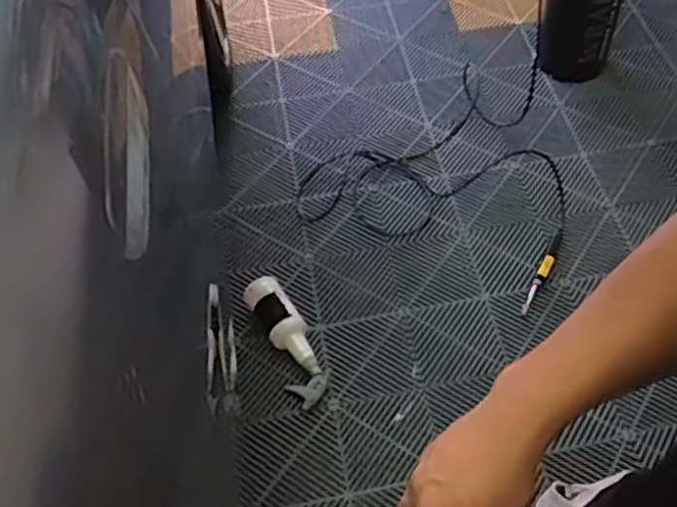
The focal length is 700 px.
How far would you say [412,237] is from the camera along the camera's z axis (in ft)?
5.47

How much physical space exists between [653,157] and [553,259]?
0.46 metres

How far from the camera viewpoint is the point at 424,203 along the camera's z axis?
171.7 centimetres

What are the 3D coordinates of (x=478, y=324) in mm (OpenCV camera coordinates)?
(310, 156, 1528)

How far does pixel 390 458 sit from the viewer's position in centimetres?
138.4

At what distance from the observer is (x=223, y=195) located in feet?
5.52

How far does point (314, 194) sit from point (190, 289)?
1.299 feet

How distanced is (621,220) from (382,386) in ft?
2.34

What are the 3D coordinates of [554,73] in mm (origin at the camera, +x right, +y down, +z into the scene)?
(579, -482, 1851)

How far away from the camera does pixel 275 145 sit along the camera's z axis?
6.131 feet

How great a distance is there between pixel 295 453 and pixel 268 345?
0.766 ft

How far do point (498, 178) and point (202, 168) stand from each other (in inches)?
27.69

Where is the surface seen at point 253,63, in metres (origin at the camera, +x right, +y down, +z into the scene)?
(-0.238, -0.542, 2.045)

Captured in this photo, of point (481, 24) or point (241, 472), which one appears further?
point (481, 24)

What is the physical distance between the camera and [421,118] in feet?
6.13

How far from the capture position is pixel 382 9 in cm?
213.2

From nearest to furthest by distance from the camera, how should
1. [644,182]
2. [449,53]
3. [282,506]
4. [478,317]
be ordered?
[282,506] < [478,317] < [644,182] < [449,53]

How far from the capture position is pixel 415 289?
1.60 meters

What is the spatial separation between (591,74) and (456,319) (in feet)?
2.63

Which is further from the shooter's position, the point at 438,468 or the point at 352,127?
the point at 352,127

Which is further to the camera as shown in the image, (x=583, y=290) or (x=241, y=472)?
(x=583, y=290)

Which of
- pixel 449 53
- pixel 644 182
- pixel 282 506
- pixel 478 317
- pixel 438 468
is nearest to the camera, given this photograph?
pixel 438 468

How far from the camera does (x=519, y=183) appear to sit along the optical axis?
1.67 metres
